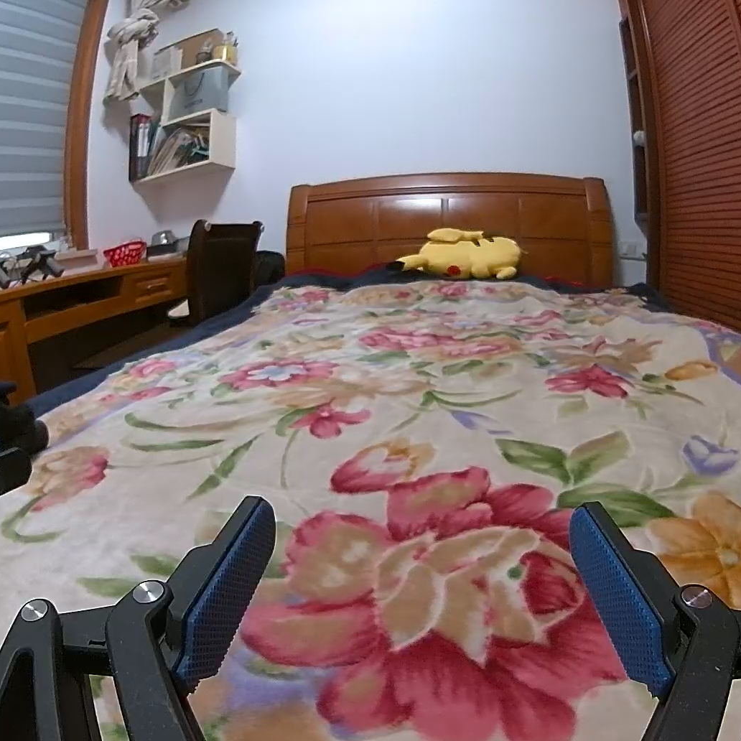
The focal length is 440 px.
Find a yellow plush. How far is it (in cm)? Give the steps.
Location: (455, 253)
Edge pixels: (420, 249), (519, 260)
Size in pixels = √((519 − 420)² + (260 − 249)²) = 100 px
Physical size ≈ 39.0 cm
Distance = focal length × physical size / size in pixels = 440 × 39.0 / 100 = 171.6 cm
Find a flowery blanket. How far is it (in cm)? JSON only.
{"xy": [423, 678], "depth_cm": 19.6}
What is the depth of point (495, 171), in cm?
185.5
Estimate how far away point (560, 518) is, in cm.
34.1
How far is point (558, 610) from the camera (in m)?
0.24
